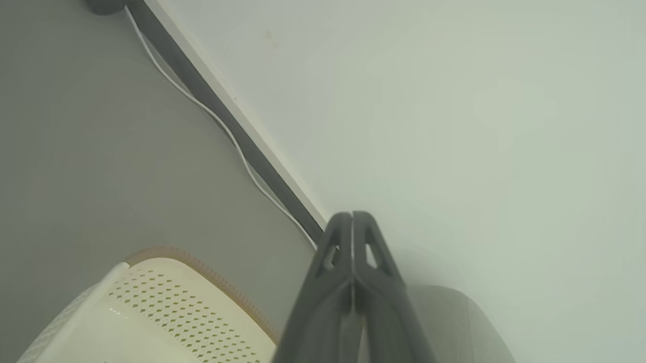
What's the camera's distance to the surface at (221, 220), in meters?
About 0.706 meters from the camera.
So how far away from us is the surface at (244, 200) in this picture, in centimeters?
The depth is 78.1 centimeters.
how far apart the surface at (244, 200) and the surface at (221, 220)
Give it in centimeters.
Around 8.7 centimeters, point to point.
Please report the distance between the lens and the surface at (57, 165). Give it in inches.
20.1 inches from the camera.
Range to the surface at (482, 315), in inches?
That's 27.8 inches.
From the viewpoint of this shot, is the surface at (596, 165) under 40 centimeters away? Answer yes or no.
No
